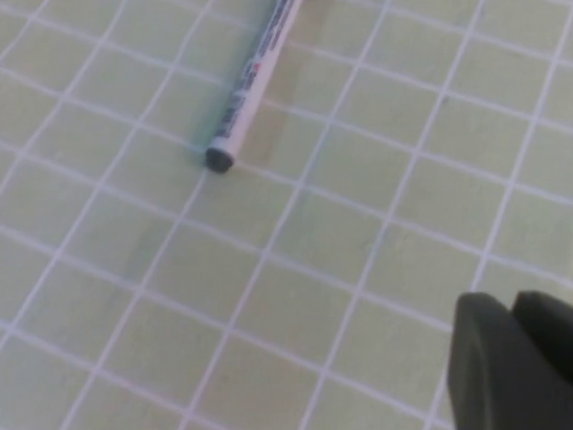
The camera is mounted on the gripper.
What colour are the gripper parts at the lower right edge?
Dark grey or black
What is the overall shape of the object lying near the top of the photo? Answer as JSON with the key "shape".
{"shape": "long thin cylinder"}
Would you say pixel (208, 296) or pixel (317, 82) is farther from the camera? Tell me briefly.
It's pixel (317, 82).
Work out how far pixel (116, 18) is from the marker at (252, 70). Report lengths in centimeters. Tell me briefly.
They're about 9.3 centimetres apart.
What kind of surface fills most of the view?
It is a flat surface covered in square tiles with pale lines between them.
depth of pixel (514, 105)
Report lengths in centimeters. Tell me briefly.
That's 33.6 centimetres.
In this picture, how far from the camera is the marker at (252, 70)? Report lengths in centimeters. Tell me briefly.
34.7 centimetres from the camera.
